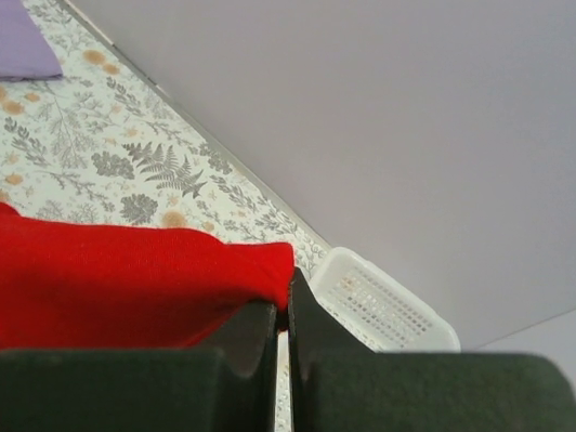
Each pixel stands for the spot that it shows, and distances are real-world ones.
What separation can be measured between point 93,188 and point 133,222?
0.083 metres

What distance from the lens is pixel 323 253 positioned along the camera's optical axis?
799mm

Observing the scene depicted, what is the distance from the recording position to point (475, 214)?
0.641 meters

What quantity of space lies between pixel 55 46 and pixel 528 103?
80.4cm

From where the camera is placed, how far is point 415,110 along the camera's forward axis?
0.611m

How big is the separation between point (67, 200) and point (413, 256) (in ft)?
1.871

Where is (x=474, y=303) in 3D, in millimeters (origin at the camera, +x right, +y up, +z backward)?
(322, -151, -727)

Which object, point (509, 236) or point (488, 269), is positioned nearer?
point (509, 236)

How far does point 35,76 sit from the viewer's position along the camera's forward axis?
2.365 feet

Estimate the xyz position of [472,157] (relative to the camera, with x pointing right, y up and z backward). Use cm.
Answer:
(26.1, 8.3, -60.0)

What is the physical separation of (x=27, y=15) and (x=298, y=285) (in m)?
0.919

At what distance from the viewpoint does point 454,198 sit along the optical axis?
2.124 ft

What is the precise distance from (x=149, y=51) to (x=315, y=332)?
2.862ft

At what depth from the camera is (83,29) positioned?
848 mm

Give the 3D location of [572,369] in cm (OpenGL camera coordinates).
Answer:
(37.2, -20.1, -54.7)

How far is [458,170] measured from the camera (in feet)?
2.038

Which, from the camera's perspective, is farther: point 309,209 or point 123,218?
point 309,209

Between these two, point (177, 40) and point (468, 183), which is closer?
point (468, 183)

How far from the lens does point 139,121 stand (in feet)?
2.564

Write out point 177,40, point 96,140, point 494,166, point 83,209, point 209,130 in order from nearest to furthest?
point 494,166 → point 83,209 → point 96,140 → point 177,40 → point 209,130

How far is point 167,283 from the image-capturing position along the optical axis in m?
0.121

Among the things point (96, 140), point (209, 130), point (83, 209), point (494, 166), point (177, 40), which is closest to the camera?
point (494, 166)

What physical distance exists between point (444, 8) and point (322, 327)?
21.70 inches
